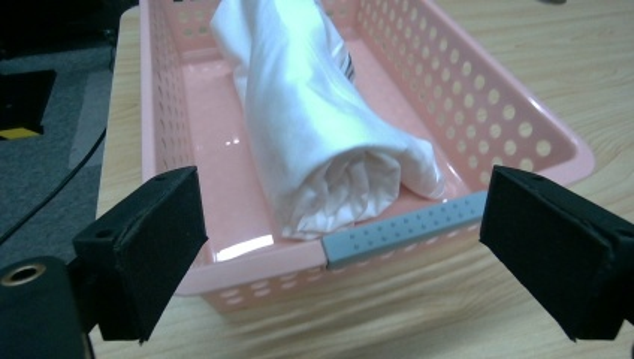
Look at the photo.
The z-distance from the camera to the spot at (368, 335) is 7 inches.
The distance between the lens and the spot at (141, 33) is 8 inches.
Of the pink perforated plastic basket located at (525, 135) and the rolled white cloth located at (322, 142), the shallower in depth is the rolled white cloth.
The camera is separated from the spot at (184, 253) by 3 inches.
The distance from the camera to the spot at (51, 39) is 54 inches.
